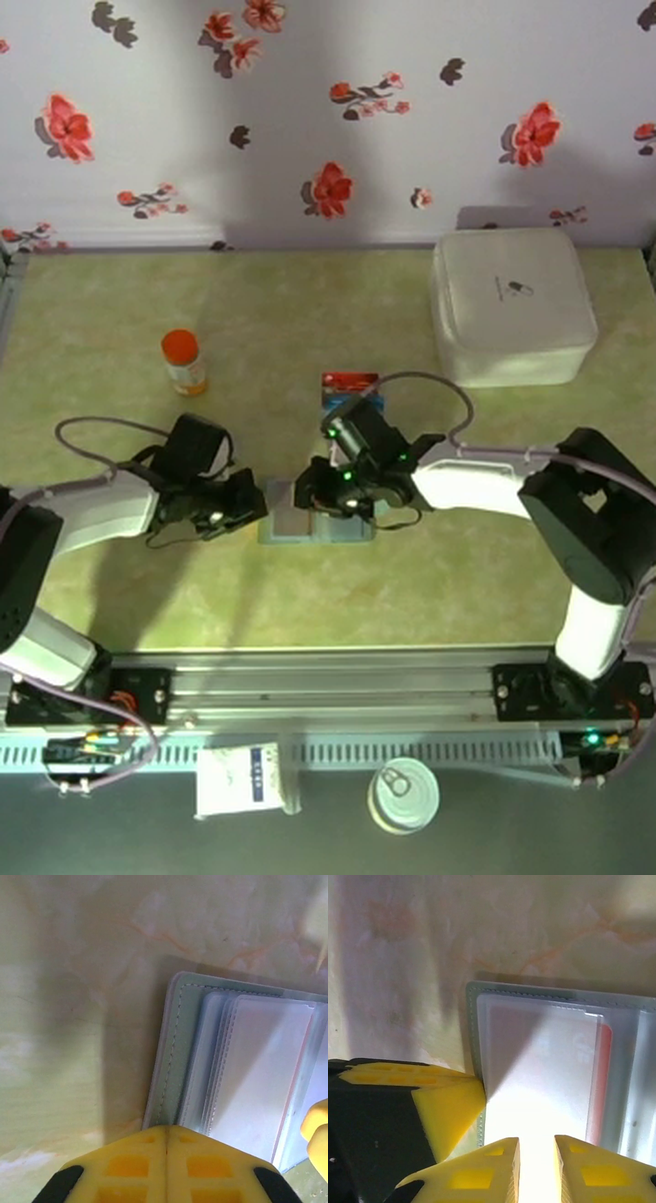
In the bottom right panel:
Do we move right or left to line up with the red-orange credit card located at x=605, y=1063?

right

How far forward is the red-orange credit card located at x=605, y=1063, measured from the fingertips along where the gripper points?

approximately 0.3 in

